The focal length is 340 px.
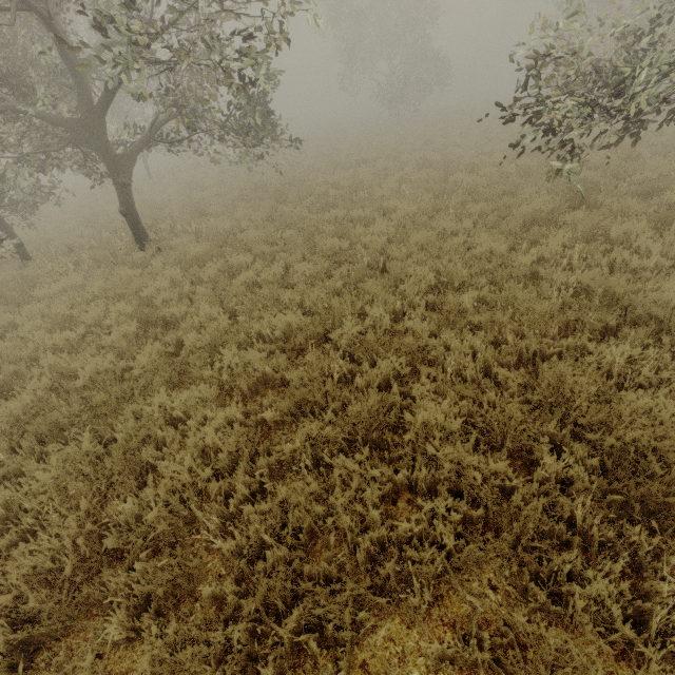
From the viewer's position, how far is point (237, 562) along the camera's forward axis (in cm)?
280

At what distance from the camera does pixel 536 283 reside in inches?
234

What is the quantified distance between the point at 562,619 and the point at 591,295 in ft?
13.8

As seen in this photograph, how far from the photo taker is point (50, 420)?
4184 mm

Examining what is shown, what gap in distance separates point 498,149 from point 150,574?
16942mm

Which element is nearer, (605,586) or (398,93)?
(605,586)

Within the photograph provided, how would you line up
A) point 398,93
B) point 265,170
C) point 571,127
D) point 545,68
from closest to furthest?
point 571,127 → point 545,68 → point 265,170 → point 398,93

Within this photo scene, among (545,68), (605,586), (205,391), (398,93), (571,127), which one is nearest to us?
(605,586)

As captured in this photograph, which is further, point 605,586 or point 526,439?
point 526,439

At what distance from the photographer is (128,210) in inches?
364

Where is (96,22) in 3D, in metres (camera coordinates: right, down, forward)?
(-3.74, -4.89, 5.24)

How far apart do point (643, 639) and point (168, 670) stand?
3.18 m

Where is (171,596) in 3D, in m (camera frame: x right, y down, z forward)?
(-1.37, 2.13, 2.77)

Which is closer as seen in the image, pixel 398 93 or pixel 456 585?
pixel 456 585

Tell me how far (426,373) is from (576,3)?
29835 millimetres

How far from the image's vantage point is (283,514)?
10.1ft

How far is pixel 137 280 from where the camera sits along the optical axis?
746 cm

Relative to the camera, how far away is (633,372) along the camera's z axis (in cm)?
375

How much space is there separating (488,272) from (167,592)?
6.06m

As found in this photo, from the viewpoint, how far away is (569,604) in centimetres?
232

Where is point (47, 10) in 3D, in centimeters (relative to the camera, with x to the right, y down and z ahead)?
(-523, -591, 609)

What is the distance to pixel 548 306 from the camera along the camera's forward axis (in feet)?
14.3
